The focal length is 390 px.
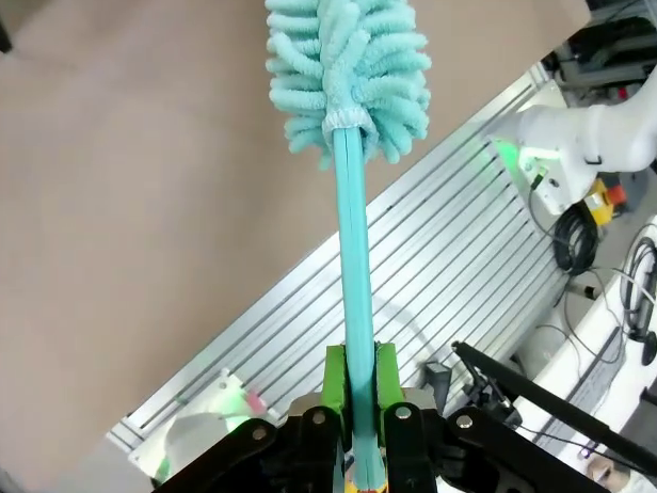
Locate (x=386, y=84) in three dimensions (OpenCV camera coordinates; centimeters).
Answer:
(1.9, -5.3, 11.9)

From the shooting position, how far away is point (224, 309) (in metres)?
0.395

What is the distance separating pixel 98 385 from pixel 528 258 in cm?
75.3

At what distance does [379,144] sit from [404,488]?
0.110 m

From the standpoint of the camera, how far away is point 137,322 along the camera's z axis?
0.366 meters

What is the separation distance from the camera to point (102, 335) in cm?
35.5

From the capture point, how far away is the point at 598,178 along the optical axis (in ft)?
2.141

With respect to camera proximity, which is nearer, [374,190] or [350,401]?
[350,401]

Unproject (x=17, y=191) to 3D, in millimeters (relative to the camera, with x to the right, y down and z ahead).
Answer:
(-318, -58, 302)

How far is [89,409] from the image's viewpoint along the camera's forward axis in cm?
35.9

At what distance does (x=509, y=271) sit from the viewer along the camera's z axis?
0.693m

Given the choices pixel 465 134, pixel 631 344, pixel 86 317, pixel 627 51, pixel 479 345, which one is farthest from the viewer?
pixel 627 51

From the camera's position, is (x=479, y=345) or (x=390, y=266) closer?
(x=390, y=266)

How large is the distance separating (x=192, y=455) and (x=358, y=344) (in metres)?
0.464

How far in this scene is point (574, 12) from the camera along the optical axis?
1.604ft

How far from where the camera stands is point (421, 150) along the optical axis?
43.6 cm

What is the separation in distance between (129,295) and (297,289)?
0.259 meters

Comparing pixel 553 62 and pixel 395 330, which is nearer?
pixel 395 330

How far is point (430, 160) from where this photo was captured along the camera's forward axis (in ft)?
1.967

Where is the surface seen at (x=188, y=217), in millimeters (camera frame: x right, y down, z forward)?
(-139, -30, 368)

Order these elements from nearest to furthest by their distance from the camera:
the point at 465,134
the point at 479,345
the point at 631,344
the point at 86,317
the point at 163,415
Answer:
the point at 86,317, the point at 163,415, the point at 465,134, the point at 479,345, the point at 631,344

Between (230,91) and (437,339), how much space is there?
0.532 m

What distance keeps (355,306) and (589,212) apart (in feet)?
2.607
